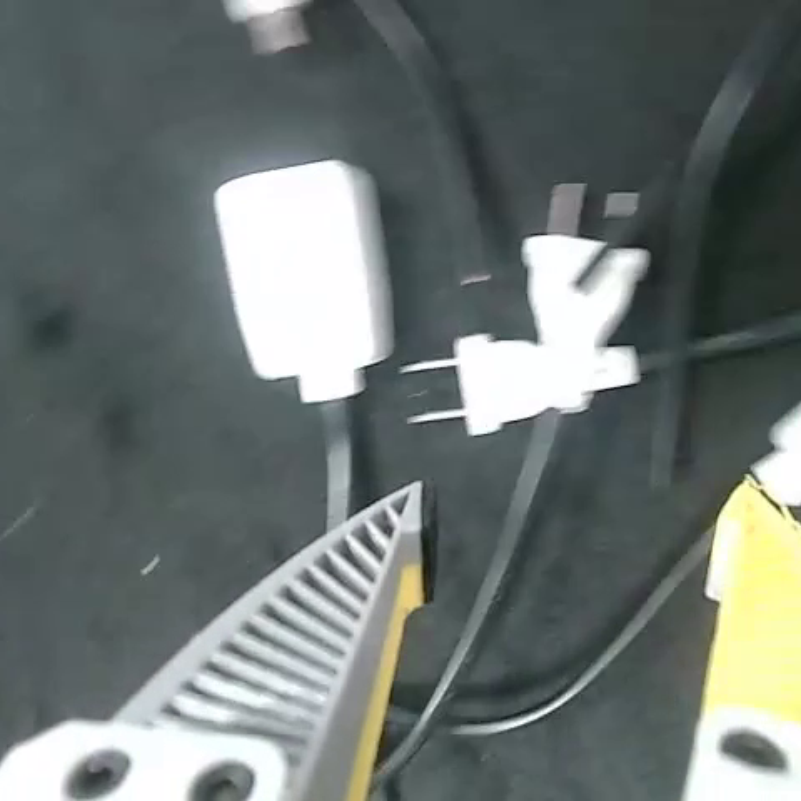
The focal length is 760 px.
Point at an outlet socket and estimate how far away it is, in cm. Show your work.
Pixel: (306, 276)
Opposite edges: (289, 166), (330, 400)
Size in pixels = √((330 − 289)² + (400 − 166)²) = 238 px
Real size ≈ 5.9 cm
Depth = focal length × real size ÷ size in pixels = 760 × 5.9 ÷ 238 = 18.8 cm
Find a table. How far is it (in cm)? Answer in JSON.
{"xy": [89, 503], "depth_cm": 22.6}
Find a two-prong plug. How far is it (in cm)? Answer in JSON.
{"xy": [521, 376], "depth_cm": 18.5}
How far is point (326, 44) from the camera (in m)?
0.201
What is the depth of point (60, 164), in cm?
22.3
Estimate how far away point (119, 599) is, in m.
0.225
